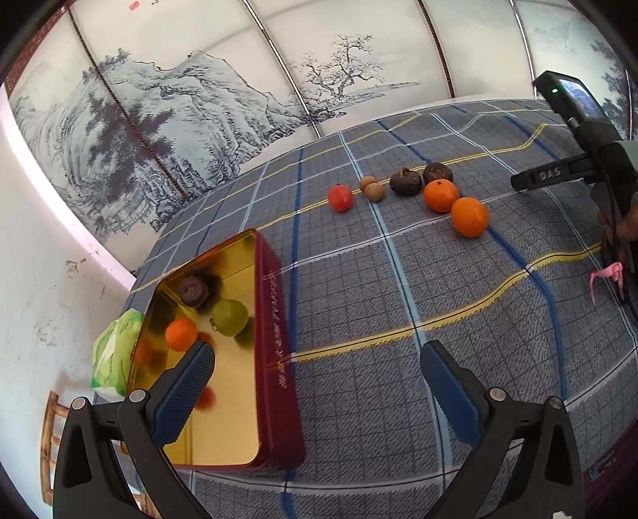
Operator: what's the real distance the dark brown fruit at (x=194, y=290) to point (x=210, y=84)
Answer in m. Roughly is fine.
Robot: I'd say 0.64m.
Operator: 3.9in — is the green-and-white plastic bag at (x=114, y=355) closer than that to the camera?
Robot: no
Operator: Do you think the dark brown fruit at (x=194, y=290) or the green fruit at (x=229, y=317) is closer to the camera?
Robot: The green fruit is in front.
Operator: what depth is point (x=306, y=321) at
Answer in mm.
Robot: It's roughly 212mm from the lens.
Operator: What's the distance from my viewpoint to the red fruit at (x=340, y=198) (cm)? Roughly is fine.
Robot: Estimated at 29cm.
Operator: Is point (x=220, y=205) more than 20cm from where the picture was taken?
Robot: yes
